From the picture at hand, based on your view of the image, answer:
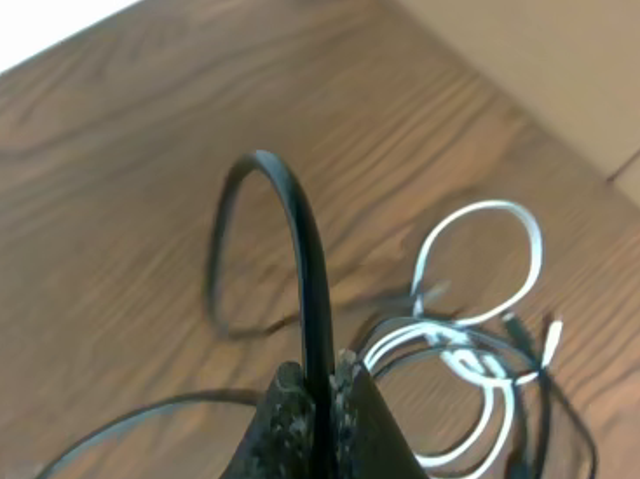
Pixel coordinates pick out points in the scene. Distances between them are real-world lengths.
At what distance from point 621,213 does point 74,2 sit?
50.5 cm

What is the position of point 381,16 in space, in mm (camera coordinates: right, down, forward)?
(60, -220, 547)

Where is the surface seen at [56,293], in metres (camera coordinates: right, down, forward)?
(-0.194, 0.040, 0.413)

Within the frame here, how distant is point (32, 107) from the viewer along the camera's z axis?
478 mm

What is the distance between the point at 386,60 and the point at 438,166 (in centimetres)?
12.2

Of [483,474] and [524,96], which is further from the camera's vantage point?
[524,96]

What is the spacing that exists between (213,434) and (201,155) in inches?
8.68

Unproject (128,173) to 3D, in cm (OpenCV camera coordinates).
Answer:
(-15.7, -5.4, 45.7)

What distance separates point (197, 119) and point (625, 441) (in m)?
0.407

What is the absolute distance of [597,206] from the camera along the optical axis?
1.543 feet

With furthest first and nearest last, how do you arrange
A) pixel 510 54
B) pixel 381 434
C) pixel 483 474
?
pixel 510 54 > pixel 483 474 > pixel 381 434

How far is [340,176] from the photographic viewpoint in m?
0.469

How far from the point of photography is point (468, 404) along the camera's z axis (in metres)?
0.399

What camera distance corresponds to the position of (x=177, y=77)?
50.2cm

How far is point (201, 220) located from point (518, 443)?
0.916ft

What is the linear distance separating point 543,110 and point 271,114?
0.237m

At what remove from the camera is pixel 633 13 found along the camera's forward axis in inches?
14.78

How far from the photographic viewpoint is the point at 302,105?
497 mm

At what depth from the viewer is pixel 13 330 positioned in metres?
0.400

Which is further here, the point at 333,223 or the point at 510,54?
the point at 510,54

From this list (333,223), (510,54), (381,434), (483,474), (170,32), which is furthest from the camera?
(170,32)

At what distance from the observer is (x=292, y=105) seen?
0.496 m

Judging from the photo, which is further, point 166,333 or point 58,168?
point 58,168
